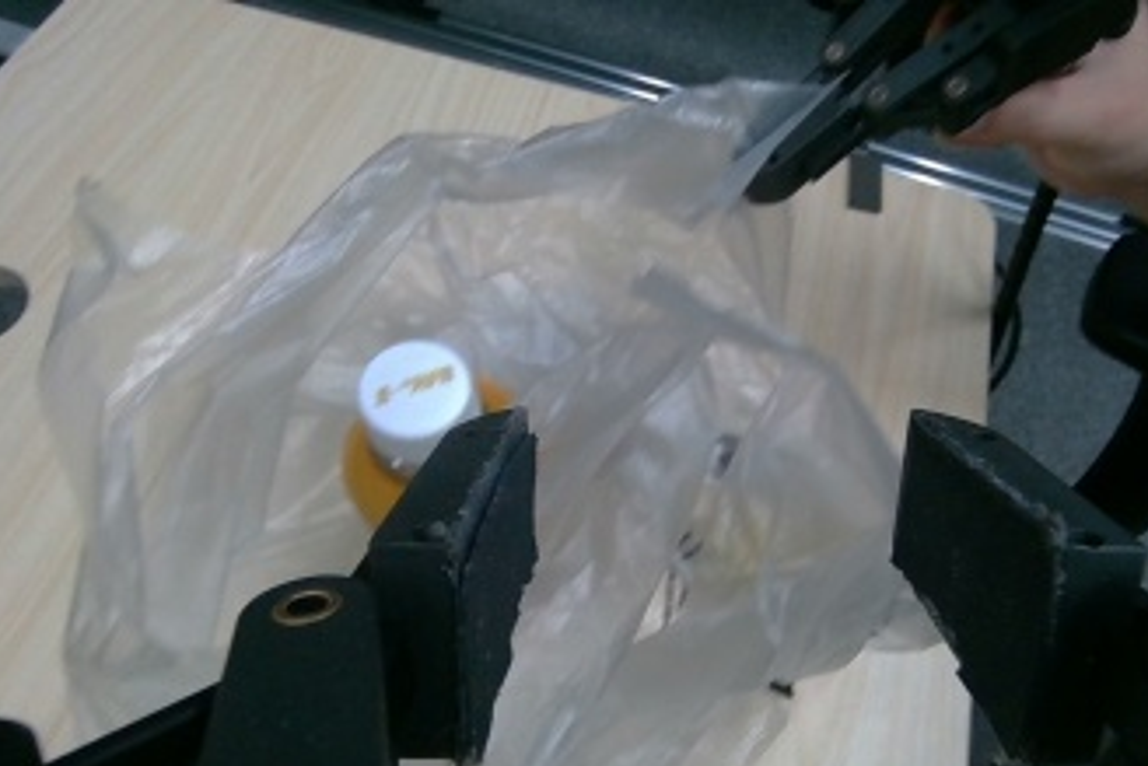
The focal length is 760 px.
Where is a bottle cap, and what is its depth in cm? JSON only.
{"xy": [418, 386], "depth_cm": 20.0}
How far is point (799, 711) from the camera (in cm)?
33.4
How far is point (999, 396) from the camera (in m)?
1.175
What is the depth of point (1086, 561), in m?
0.070
